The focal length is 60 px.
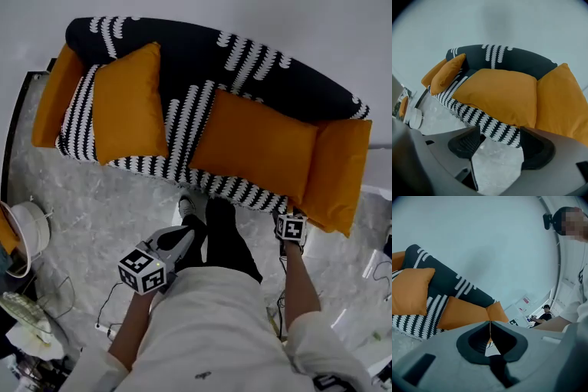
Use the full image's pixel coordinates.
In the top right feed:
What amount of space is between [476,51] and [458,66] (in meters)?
0.252

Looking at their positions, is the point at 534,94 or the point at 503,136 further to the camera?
the point at 503,136

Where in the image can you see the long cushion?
[501, 96]

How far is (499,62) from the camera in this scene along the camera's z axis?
0.512m

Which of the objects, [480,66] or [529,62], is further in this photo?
[480,66]

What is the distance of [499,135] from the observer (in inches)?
13.18

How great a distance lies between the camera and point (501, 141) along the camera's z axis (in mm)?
325

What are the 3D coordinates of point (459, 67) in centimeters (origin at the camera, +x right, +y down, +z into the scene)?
(-35.9, -34.2, 60.0)

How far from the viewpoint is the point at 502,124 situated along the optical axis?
1.183ft

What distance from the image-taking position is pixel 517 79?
314 mm

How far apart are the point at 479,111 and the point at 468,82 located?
0.215 meters

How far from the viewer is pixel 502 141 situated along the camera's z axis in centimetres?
32.3

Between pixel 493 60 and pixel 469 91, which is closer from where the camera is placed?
pixel 469 91

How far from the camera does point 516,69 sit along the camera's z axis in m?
0.473

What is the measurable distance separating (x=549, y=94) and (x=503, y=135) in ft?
1.250

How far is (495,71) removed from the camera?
1.318 feet

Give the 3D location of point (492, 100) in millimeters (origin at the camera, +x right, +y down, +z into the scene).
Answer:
(13, 12, 272)

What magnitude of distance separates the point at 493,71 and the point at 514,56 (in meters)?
0.252
